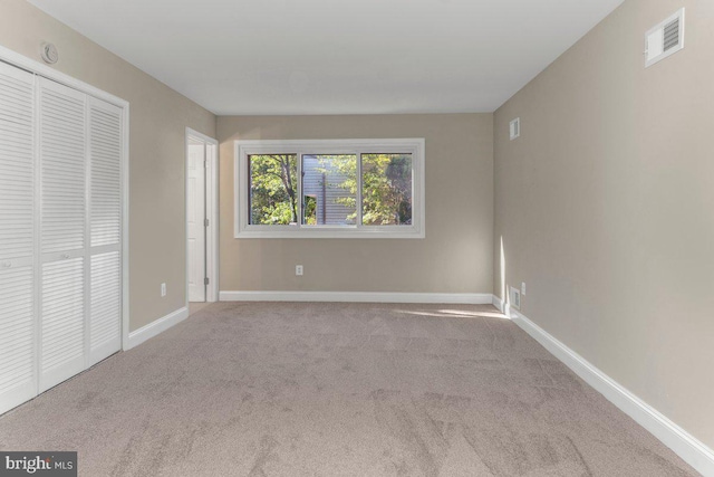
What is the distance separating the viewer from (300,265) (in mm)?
5711

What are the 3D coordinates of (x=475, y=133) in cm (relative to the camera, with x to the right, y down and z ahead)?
(152, -134, 554)

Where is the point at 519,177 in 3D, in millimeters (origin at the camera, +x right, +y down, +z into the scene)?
(1689, -638, 4516)

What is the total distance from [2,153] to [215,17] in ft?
4.91

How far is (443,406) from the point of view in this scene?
258 centimetres

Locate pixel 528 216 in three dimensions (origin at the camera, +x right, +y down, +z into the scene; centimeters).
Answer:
(167, -22, 424)

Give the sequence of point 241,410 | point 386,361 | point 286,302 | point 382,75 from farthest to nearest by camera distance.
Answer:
point 286,302, point 382,75, point 386,361, point 241,410

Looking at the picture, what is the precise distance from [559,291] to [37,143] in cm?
386

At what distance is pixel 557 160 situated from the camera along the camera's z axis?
3.55 meters

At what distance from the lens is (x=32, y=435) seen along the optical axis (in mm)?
2232

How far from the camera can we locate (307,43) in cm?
324

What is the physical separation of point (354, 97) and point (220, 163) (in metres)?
2.09

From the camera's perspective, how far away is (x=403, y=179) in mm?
5707

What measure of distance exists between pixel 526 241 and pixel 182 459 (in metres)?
3.54

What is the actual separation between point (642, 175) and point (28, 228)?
11.8 feet

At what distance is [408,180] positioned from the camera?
570 cm

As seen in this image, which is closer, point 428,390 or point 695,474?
point 695,474

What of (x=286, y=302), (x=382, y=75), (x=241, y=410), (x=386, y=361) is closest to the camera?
(x=241, y=410)

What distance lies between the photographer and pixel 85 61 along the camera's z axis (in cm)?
316

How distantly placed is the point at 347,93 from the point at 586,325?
10.3ft

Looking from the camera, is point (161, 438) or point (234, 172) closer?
point (161, 438)

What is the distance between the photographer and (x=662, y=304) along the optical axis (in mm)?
2238

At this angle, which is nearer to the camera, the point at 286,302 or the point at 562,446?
the point at 562,446
